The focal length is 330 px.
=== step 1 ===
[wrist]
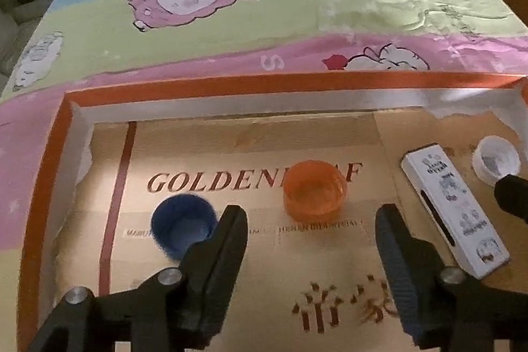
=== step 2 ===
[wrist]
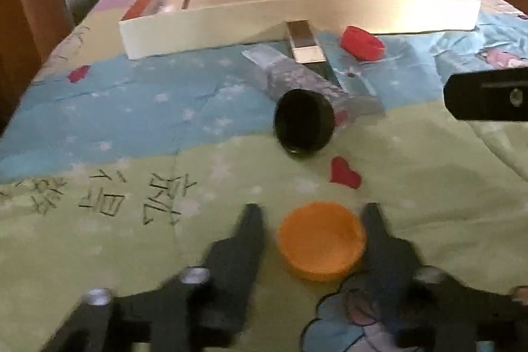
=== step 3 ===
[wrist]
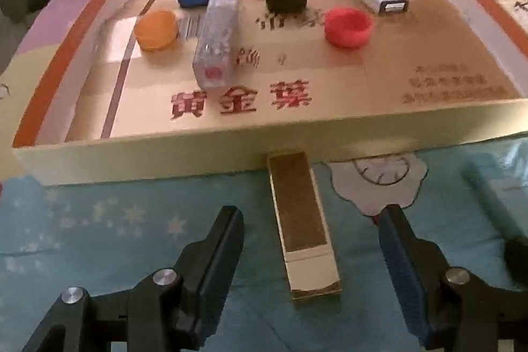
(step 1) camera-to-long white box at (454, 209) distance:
0.150 m
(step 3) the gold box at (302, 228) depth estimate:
0.114 m
